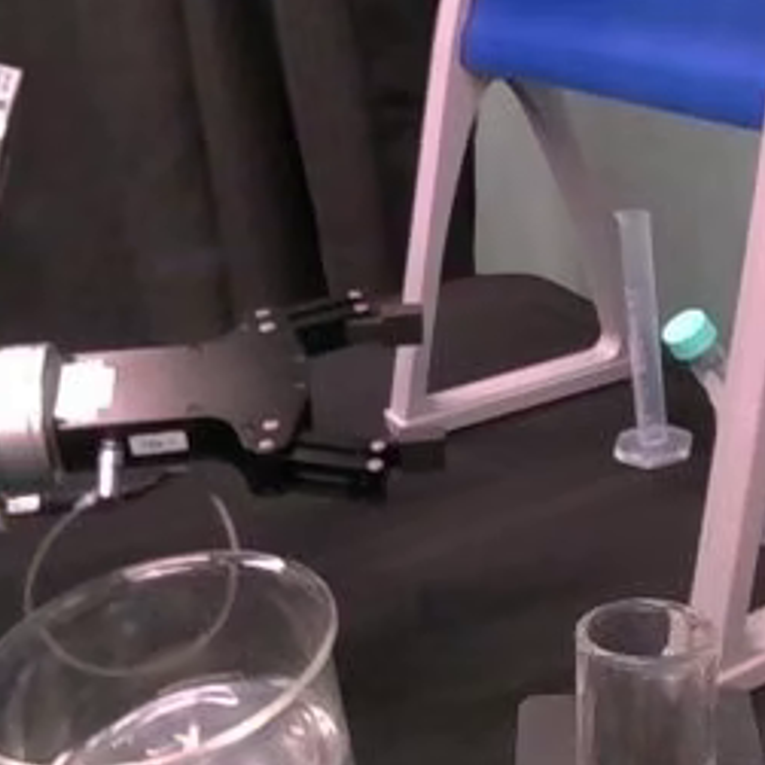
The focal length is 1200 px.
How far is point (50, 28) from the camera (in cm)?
120.1
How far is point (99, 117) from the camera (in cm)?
122.4
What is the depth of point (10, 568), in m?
0.595
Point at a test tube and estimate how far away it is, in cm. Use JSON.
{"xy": [650, 443], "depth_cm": 64.2}
